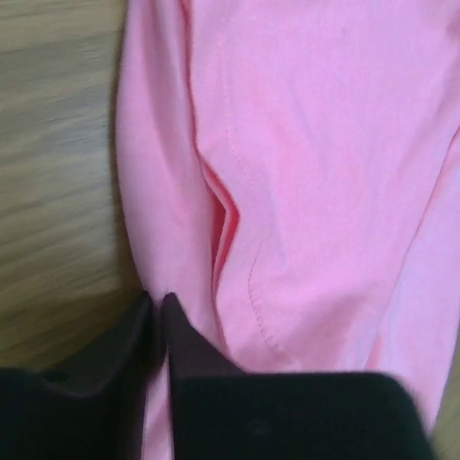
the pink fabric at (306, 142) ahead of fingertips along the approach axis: 3 in
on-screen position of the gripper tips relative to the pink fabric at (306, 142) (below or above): below
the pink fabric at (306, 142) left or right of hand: right
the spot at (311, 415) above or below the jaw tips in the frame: below
